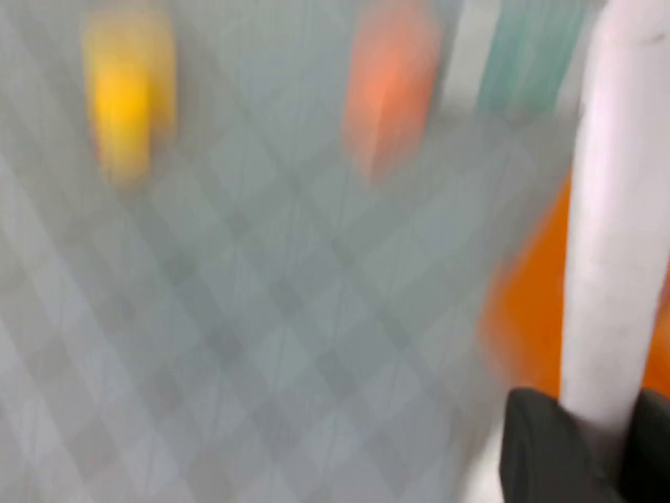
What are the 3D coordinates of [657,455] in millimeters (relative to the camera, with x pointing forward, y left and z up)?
(103, -52, -30)

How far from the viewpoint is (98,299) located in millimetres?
350

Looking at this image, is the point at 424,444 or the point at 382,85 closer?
the point at 424,444

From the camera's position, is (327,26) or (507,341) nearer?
(507,341)

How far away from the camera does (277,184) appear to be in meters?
0.37

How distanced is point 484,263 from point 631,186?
0.30 m

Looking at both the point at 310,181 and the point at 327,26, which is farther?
the point at 327,26

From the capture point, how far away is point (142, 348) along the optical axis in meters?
0.34

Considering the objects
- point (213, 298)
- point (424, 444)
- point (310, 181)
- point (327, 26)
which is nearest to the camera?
point (424, 444)

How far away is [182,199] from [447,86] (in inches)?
6.87

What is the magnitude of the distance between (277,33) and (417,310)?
196mm

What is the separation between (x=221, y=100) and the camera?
1.274 feet

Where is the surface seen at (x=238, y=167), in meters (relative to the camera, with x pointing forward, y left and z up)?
(0.376, 0.056, 0.058)

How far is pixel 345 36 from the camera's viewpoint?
402mm

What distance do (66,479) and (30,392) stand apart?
0.05 m

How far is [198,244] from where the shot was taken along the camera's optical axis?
361mm

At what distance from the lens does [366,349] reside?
0.34 metres

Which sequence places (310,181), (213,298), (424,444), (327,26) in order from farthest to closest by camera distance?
1. (327,26)
2. (310,181)
3. (213,298)
4. (424,444)

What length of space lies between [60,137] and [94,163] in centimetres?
2.8

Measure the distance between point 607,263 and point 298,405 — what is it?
10.71 inches

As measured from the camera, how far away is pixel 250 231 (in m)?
0.36

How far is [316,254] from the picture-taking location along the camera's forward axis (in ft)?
1.18

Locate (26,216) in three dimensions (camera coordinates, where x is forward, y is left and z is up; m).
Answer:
(0.364, 0.174, 0.028)
